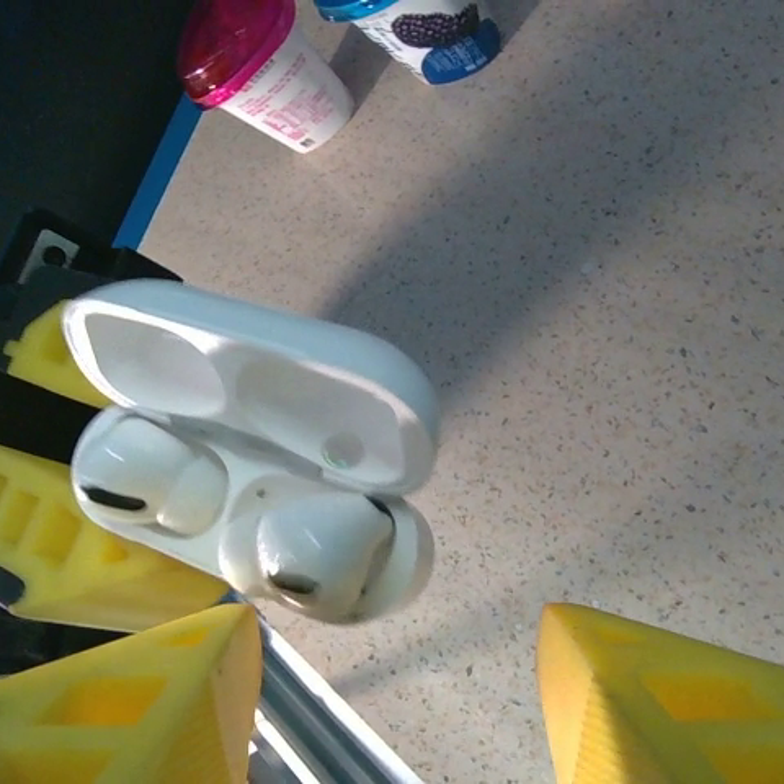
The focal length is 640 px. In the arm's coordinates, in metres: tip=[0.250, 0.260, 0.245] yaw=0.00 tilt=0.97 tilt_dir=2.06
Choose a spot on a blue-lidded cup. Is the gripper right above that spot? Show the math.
Blue-lidded cup: pixel (445, 40)
Where the gripper would land: (397, 636)
Offset right in the picture ≈ -0.083 m (as if seen from straight overhead; perspective puts the point's pixel right of the landing spot)
Offset up in the picture ≈ 0.349 m
Picture right, in the arm's axes = (cos(yaw), sin(yaw)) = (cos(0.00), sin(0.00)) = (1.000, 0.000)
Picture up, in the arm's axes = (-sin(yaw), cos(yaw)) = (0.000, 1.000)
Move = offset right · picture right + offset up · picture up = -0.083 · (1.000, 0.000) + 0.349 · (0.000, 1.000) = (-0.083, 0.349) m
Target = tip + move = (0.250, 0.260) + (-0.083, 0.349) = (0.167, 0.609) m
Distance to move = √((-0.083)² + 0.349²) = 0.359 m
Lined up (within 0.02 m)? 0.359 ≥ 0.02, so no
